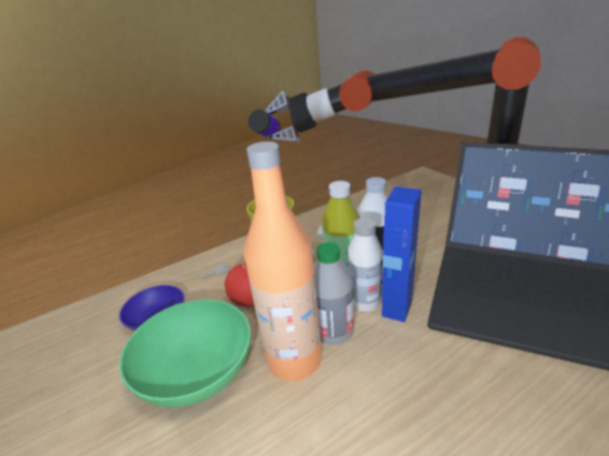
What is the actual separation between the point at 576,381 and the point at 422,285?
9.27 inches

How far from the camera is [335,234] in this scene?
58.3cm

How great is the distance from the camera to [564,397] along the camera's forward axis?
0.442 metres

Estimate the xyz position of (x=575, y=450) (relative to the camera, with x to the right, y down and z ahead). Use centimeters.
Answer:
(28.1, 23.1, 39.2)

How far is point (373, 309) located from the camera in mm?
591

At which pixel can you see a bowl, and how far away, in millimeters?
[149,304], 637 millimeters

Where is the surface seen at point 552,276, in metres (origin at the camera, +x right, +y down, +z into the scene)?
(0.390, 0.077, 0.601)

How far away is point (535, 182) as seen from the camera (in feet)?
2.112

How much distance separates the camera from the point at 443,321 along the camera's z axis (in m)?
0.544

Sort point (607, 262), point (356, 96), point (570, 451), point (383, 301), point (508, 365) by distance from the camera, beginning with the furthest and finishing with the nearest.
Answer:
1. point (356, 96)
2. point (607, 262)
3. point (383, 301)
4. point (508, 365)
5. point (570, 451)

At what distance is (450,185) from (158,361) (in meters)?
0.740

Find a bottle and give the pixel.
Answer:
[365, 266]

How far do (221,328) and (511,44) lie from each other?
0.657 m

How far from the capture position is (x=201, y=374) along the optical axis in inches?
20.09

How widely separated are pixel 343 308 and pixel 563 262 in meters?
0.394

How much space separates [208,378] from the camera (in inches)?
19.88

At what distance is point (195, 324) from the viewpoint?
567 millimetres

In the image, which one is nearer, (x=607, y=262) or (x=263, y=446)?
(x=263, y=446)

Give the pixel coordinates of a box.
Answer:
(399, 251)

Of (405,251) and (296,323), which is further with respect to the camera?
(405,251)
